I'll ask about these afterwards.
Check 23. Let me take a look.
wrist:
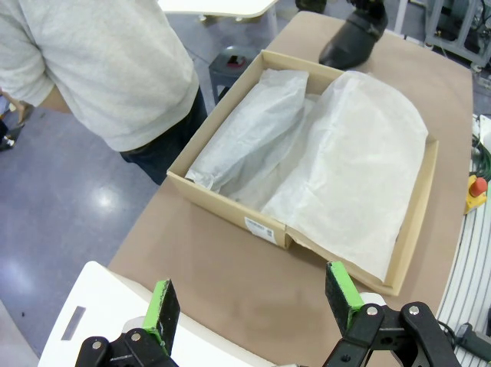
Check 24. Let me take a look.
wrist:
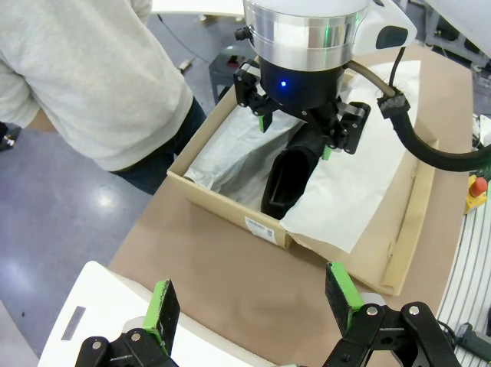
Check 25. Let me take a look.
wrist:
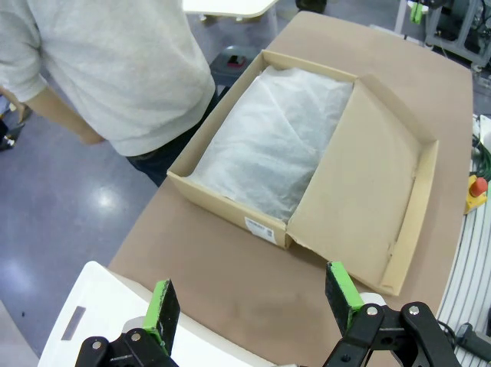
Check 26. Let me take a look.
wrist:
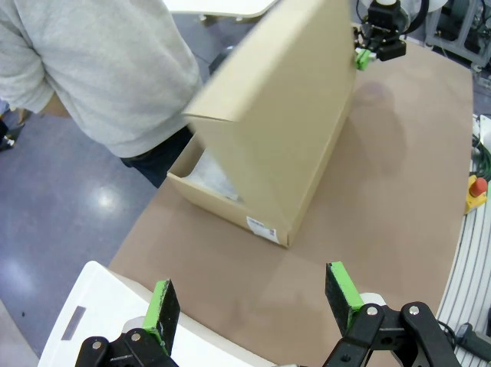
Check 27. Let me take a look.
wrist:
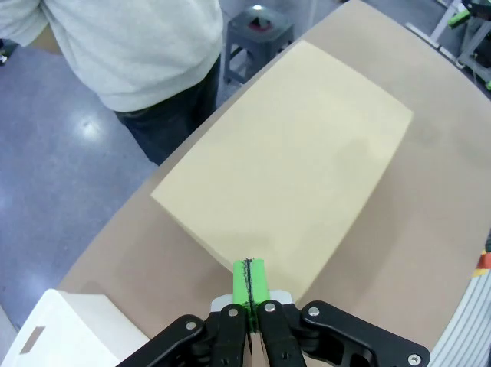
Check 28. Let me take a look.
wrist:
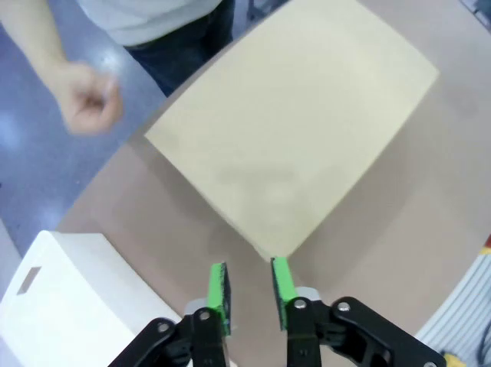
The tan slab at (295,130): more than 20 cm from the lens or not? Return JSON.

{"result": true}

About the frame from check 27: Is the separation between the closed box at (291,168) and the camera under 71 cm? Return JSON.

{"result": true}

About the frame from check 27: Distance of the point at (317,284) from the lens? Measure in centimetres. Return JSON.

{"result_cm": 41.0}

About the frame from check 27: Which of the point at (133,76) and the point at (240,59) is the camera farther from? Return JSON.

{"result": "point at (240,59)"}

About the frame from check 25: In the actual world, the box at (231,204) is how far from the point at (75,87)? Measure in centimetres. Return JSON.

{"result_cm": 41.4}

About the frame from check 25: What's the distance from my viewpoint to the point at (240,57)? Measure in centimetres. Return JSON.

{"result_cm": 137.1}

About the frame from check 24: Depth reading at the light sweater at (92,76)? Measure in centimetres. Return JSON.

{"result_cm": 42.9}

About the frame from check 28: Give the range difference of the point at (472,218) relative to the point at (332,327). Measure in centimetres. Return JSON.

{"result_cm": 29.9}

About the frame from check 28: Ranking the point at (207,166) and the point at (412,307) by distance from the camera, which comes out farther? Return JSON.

{"result": "point at (412,307)"}

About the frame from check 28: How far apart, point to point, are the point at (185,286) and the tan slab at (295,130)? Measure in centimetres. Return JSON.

{"result_cm": 28.3}

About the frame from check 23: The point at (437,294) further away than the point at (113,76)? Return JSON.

{"result": false}

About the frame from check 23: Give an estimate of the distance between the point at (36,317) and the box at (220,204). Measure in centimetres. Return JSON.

{"result_cm": 185.7}

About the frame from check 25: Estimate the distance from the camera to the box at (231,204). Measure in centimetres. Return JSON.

{"result_cm": 39.7}

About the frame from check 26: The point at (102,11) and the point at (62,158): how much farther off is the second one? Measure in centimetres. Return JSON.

{"result_cm": 146.6}

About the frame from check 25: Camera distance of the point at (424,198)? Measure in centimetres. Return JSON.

{"result_cm": 42.2}

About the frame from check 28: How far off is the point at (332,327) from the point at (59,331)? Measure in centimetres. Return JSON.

{"result_cm": 50.3}

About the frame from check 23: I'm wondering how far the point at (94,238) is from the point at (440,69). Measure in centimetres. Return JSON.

{"result_cm": 187.3}

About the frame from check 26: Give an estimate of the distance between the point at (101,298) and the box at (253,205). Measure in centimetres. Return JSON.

{"result_cm": 31.3}

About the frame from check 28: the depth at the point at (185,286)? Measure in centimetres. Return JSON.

{"result_cm": 40.7}

